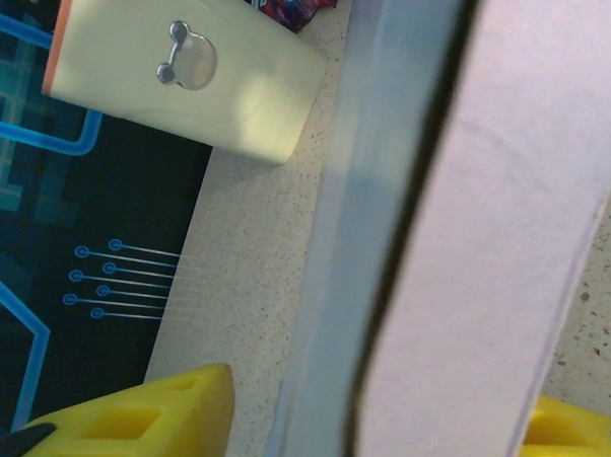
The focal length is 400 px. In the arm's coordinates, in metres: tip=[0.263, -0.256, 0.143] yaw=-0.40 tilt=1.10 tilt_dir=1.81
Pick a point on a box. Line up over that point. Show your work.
Box: pixel (487, 233)
Spot straight below the gripper: (560, 383)
Error right in the image: about 0.054 m, ignoring height (the point only appears left of the landing spot because of the viewpoint)
Error up in the image: about 0.019 m
Image right, in the arm's axes = (cos(yaw), sin(yaw)) = (cos(-0.40), sin(-0.40)) = (0.921, -0.389)
Image up, in the arm's axes = (-sin(yaw), cos(yaw)) = (0.389, 0.921)
Move = error right * image right + error up * image up = 0.054 * (0.921, -0.389) + 0.019 * (0.389, 0.921) = (0.057, -0.004) m
Goal = tip + move = (0.263, -0.256) + (0.057, -0.004) = (0.320, -0.260) m
Length of the move = sqrt(0.057^2 + (-0.004)^2) = 0.057 m
Lined up to begin with (within 0.02 m)? 0.057 >= 0.02, so no
